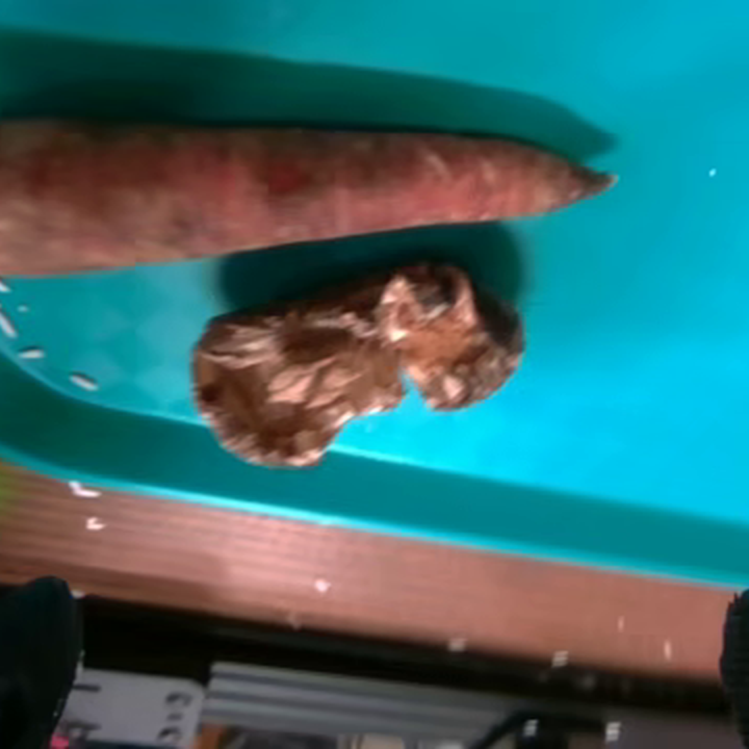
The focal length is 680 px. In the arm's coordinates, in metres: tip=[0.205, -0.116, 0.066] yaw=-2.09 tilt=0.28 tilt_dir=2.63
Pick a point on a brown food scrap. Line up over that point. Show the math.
Brown food scrap: pixel (302, 363)
Where the gripper would land: (400, 348)
Error right in the image ≈ -0.019 m
Error up in the image ≈ -0.001 m
Image right, in the arm's axes = (cos(yaw), sin(yaw)) = (cos(-2.09), sin(-2.09)) = (-0.496, -0.868)
Image up, in the arm's axes = (-sin(yaw), cos(yaw)) = (0.868, -0.496)
Move = error right * image right + error up * image up = -0.019 * (-0.496, -0.868) + (-0.001) * (0.868, -0.496) = (0.009, 0.017) m
New position = tip + move = (0.205, -0.116) + (0.009, 0.017) = (0.214, -0.099) m
Distance to move = sqrt(0.009^2 + 0.017^2) = 0.019 m
Already lined up (within 0.02 m)? 0.019 < 0.02, so yes
